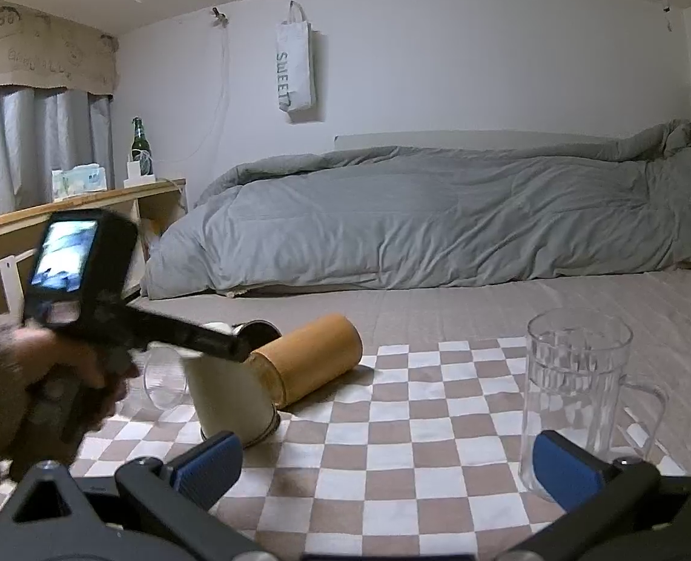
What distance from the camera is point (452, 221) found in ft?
3.752

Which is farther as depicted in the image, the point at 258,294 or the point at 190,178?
the point at 190,178

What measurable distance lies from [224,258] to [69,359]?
3.113ft

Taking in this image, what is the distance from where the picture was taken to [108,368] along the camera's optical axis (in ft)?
0.821

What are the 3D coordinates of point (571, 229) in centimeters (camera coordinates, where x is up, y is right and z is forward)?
(14.8, 59.8, 109.2)

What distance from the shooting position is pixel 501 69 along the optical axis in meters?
1.346

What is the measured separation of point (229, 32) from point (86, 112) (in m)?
0.577

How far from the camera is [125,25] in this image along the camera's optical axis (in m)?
1.349

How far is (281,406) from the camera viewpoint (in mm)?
455

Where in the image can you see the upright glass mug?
(573, 387)

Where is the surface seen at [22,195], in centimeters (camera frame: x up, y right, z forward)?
(27.6, -97.1, 107.8)

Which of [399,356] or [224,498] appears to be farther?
[399,356]

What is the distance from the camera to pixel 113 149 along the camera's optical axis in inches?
60.71

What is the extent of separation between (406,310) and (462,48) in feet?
3.189

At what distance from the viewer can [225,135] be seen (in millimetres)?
1496

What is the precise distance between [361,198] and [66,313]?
104.9 centimetres

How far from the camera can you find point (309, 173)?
1.383 m

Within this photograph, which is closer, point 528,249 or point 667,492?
point 667,492
